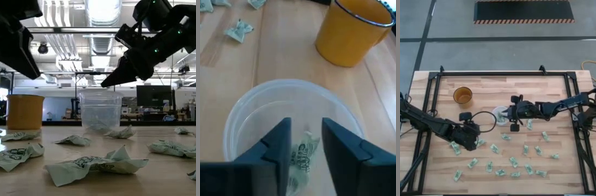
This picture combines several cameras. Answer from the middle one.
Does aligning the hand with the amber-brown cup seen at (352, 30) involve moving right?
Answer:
Yes.
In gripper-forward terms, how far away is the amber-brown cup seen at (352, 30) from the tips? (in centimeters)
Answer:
About 18.8 cm.
